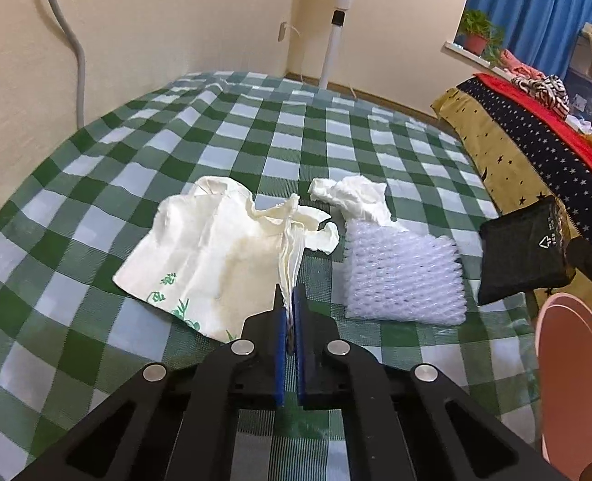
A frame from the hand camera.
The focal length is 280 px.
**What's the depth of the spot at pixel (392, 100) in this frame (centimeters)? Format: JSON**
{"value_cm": 128.6}

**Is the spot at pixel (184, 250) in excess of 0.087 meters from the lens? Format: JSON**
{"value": true}

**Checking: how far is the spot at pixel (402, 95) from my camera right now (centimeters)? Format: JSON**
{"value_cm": 125.5}

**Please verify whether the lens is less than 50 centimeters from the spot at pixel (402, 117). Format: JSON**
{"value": true}

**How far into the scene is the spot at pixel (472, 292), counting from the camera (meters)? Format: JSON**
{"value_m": 0.189}

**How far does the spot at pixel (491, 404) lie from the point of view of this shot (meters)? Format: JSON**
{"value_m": 0.129}

